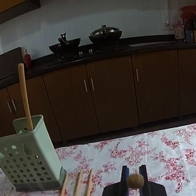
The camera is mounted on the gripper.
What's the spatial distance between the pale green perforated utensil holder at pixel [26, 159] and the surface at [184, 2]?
Best guess: 2229 millimetres.
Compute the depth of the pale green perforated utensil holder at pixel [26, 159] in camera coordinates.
About 283 millimetres from the camera.
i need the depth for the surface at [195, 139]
The depth is 358 millimetres.
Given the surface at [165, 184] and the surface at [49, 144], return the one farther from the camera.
Farther: the surface at [49, 144]
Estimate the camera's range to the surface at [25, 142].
267 millimetres.
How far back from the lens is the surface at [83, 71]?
That's 1398 millimetres.
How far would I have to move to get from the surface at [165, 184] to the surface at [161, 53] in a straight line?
1284 millimetres or so.
